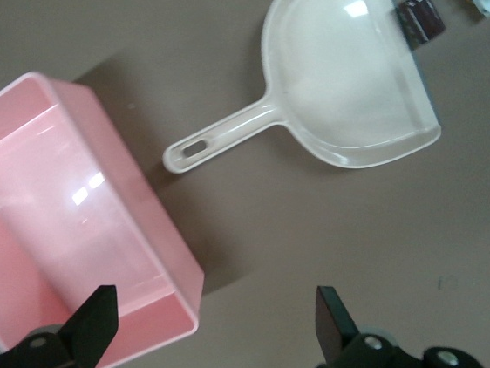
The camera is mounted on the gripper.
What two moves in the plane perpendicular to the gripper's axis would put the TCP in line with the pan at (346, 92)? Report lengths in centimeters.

Move 13.7 cm right and 14.3 cm up.

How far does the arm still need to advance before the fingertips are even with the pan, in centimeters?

Close to 24.5 cm.

